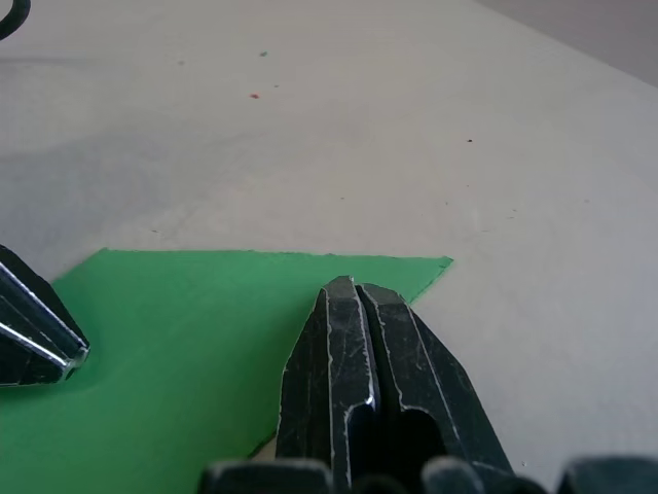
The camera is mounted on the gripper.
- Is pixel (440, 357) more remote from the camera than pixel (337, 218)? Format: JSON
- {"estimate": false}
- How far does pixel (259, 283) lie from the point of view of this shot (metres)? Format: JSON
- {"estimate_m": 0.110}
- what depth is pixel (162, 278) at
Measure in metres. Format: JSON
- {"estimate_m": 0.110}
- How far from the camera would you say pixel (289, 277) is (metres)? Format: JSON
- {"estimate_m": 0.112}
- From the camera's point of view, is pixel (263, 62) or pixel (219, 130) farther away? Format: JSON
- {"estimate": "pixel (263, 62)"}
